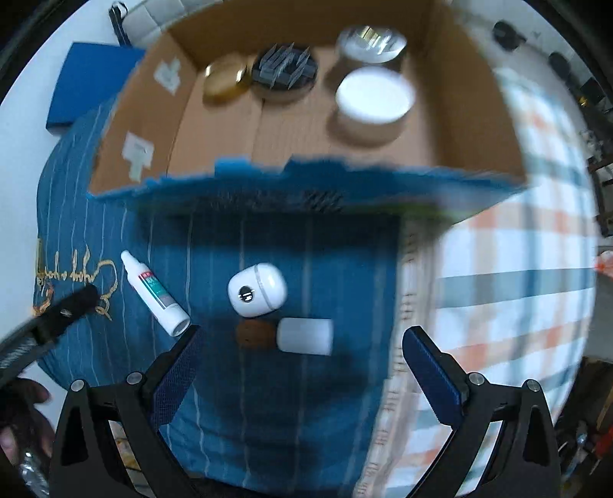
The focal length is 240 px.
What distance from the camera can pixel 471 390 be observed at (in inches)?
2.16

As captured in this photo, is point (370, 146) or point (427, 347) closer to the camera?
point (427, 347)

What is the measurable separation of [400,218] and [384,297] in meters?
0.08

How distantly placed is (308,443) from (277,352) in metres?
0.13

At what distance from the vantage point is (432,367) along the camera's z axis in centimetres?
7.3

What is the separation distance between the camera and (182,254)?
10.13 inches

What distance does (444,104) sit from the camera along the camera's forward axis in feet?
0.62

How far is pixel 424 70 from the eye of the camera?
210 millimetres

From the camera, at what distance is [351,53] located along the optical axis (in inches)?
6.80

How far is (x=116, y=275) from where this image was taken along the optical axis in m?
0.28

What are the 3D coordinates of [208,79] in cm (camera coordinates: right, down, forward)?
(-12.9, -23.3, 23.2)

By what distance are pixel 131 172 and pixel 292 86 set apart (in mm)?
208

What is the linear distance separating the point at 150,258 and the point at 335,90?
311 mm

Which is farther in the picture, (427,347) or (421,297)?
(421,297)

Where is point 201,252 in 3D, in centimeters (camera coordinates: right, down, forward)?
(-11.8, -0.4, 25.2)

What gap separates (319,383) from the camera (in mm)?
226

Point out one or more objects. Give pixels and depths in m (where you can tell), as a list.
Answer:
- makeup brush (287, 335): 0.217 m
- cardboard box (475, 77)
